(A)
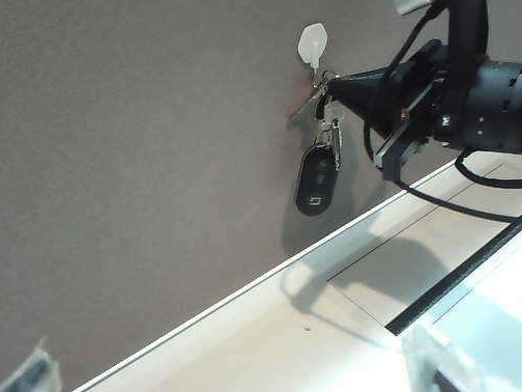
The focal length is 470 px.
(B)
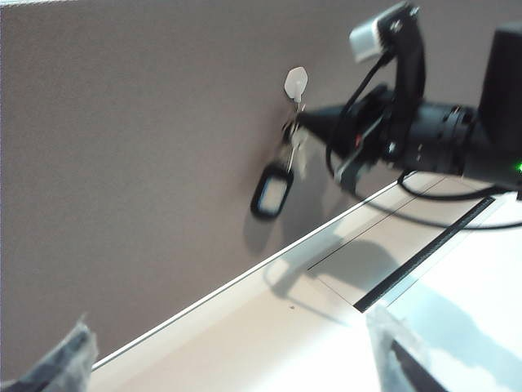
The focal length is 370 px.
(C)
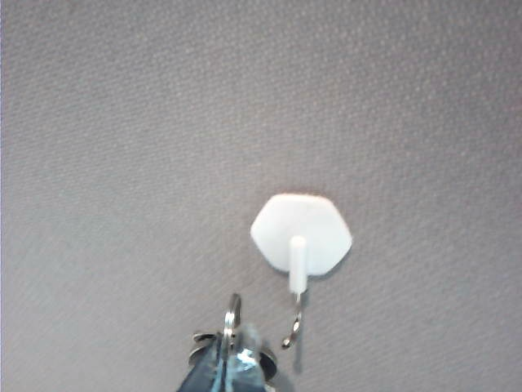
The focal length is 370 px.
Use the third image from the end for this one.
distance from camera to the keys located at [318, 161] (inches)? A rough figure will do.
About 17 in.
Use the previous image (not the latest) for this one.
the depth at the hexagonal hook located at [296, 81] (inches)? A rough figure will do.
About 15 in.
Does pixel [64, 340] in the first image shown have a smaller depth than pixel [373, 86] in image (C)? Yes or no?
No.
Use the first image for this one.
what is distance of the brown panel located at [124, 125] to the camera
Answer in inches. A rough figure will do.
About 12 in.
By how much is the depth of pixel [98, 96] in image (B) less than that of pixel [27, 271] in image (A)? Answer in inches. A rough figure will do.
2 in.
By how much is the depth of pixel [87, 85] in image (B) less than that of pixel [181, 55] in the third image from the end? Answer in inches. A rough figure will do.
2 in.
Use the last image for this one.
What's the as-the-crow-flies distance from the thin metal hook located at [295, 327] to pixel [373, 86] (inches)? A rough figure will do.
About 4 in.
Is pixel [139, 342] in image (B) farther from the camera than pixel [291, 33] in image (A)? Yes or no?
Yes.
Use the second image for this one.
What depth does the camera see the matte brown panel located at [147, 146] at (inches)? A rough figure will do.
About 12 in.
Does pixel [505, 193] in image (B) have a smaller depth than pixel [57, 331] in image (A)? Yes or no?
Yes.
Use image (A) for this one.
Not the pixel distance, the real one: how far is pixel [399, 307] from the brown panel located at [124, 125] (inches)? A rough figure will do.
About 13 in.
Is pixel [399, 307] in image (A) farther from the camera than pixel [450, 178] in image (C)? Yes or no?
Yes.
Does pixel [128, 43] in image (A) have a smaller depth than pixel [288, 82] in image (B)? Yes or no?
Yes.
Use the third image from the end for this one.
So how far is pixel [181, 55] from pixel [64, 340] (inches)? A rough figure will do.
About 9 in.
